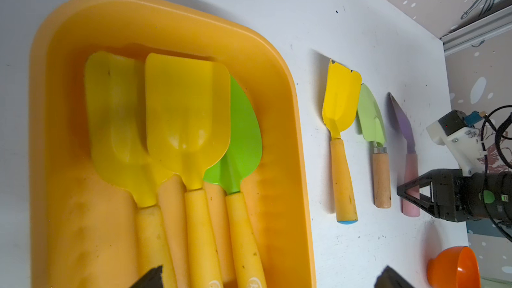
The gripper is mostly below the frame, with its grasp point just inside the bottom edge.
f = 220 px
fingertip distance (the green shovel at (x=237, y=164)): 13 centimetres.
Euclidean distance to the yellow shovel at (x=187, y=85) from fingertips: 14 centimetres.
